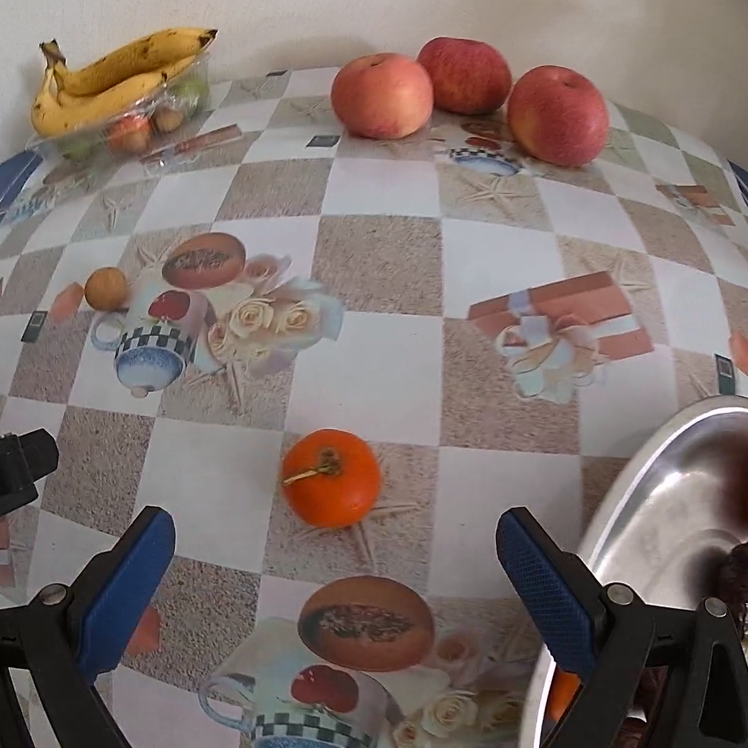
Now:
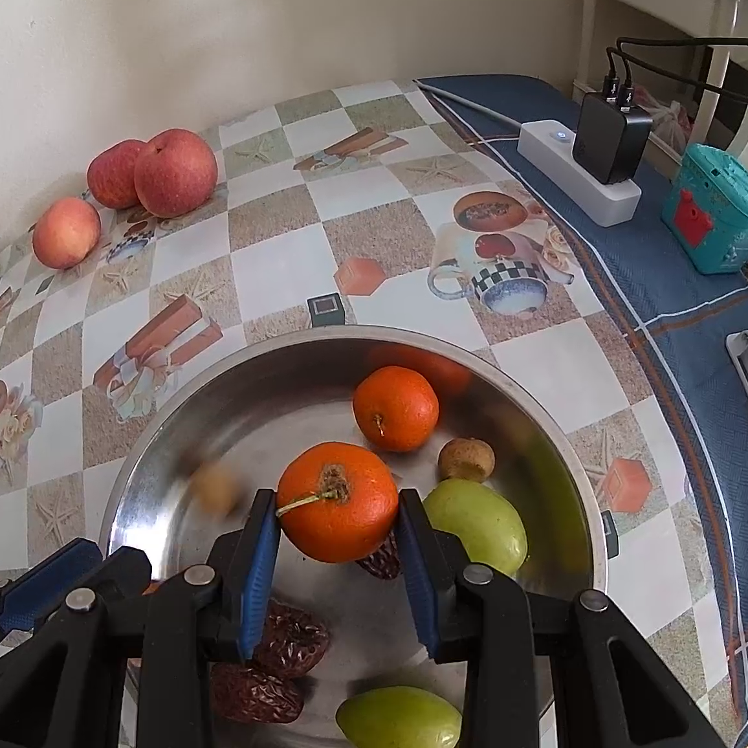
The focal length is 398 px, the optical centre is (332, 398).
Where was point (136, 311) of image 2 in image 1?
[538, 254]
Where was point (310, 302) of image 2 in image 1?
[717, 358]
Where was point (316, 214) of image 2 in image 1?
[709, 263]
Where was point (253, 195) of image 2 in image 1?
[634, 195]
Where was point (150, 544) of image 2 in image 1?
hidden
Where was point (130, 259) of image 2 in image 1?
[498, 178]
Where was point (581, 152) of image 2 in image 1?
out of view
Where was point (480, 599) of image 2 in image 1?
on the gripper
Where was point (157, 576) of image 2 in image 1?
hidden
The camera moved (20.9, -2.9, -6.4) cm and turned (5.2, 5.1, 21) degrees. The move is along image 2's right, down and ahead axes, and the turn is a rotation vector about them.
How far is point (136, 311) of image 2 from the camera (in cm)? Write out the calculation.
In image 1: (538, 254)
Lens distortion: too large to triangulate
Depth by eye ≈ 26.6 cm
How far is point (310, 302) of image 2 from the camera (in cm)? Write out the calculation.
In image 1: (717, 358)
Lens distortion: too large to triangulate
Depth by eye ≈ 24.1 cm
